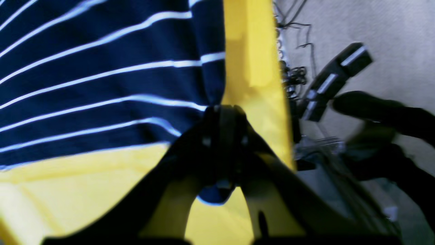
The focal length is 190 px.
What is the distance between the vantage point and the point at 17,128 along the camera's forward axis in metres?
0.195

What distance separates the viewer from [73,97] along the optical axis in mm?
171

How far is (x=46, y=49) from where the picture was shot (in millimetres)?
157

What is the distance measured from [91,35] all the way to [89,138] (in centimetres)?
9.8

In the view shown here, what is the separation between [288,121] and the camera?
0.574 ft

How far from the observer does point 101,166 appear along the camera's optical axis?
0.211 m

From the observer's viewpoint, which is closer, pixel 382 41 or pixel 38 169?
pixel 38 169

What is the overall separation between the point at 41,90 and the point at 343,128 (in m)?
1.159

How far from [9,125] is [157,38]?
0.658ft

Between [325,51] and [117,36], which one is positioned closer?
[117,36]

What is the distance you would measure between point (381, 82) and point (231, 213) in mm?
1053

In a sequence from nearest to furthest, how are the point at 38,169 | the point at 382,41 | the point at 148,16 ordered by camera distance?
the point at 148,16
the point at 38,169
the point at 382,41

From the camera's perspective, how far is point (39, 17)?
0.483 ft

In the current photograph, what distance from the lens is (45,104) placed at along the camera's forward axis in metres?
0.177

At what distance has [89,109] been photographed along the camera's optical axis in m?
0.174

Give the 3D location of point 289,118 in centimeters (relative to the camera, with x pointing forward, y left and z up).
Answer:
(17.4, -6.4, 0.5)

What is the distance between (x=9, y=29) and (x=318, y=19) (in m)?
0.968

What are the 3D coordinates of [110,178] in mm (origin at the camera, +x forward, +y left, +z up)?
(217, 131, -65)

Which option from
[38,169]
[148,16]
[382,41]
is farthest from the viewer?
[382,41]

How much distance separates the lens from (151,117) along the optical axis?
16.9 centimetres

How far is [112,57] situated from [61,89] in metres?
0.062

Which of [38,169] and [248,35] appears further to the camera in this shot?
[38,169]

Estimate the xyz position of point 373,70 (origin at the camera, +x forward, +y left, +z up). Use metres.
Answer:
(0.863, -0.717, 0.256)
